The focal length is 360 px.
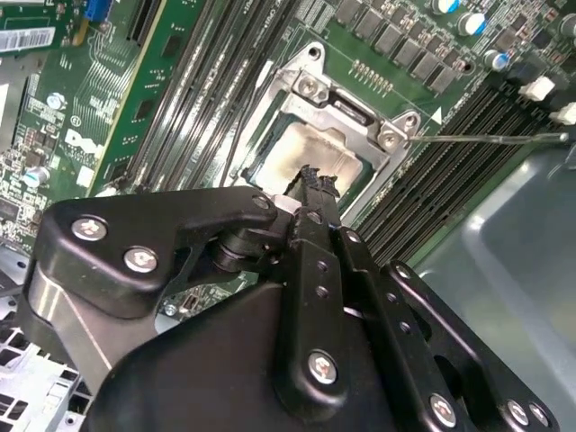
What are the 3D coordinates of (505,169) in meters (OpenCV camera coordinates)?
(0.113, -0.023, 0.182)

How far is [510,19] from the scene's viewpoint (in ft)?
0.486

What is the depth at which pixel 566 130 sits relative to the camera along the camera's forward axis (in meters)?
0.165

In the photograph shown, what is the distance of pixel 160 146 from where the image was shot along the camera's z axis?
0.177 m

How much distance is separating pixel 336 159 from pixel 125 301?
0.129 meters

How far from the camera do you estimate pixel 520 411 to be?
0.080m

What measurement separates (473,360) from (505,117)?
0.125 metres

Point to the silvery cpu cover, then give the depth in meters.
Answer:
(360, 112), 0.167 meters

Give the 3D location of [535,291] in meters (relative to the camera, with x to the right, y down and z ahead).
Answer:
(0.104, 0.032, 0.148)

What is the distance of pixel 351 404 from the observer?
66mm

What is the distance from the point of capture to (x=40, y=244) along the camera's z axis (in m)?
0.066

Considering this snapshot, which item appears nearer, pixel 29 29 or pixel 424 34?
pixel 29 29

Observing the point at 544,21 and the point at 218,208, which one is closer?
the point at 218,208

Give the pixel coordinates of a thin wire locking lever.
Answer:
(487, 139)

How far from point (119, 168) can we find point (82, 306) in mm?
116

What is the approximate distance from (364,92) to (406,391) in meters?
0.133

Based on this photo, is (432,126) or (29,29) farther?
(432,126)

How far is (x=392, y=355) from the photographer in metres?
0.075

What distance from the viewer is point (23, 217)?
20.4cm
